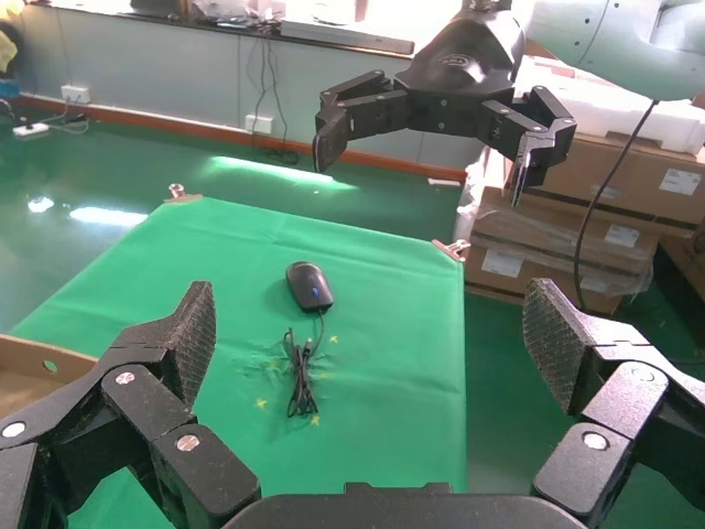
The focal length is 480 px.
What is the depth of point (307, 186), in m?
2.739
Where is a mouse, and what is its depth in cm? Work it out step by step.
Position in the image: (311, 287)
Endpoints: (292, 294), (326, 280)
Span in the image = √((326 − 292)² + (294 − 280)²) = 37 px
True span ≈ 5.5 cm
Depth = focal length × true span / span in the image = 480 × 5.5 / 37 = 71.4 cm
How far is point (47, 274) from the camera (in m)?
1.893
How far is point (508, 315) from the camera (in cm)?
190.6
